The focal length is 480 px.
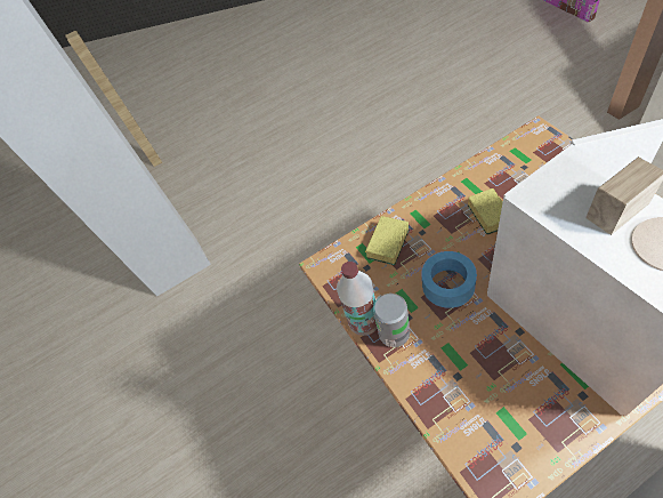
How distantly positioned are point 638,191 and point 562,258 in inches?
5.62

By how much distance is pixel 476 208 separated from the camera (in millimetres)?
1134

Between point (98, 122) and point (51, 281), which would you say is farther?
point (51, 281)

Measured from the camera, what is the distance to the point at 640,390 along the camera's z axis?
76.6cm

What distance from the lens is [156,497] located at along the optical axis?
1.834 metres

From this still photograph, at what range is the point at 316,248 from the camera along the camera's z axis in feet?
7.731

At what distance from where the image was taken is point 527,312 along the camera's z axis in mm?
931

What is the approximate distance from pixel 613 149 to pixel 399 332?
505 mm

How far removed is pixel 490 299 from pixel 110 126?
138.8cm

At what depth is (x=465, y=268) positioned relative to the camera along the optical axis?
1.040m

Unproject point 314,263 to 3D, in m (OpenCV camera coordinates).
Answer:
(-0.041, 0.034, 1.170)

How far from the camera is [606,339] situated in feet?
2.510

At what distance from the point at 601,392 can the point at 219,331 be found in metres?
1.658

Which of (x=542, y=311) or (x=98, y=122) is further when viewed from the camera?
(x=98, y=122)

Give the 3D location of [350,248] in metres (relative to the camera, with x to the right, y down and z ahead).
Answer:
(0.047, -0.001, 1.175)

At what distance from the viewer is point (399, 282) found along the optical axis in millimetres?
1097

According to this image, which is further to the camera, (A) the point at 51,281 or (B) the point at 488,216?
(A) the point at 51,281
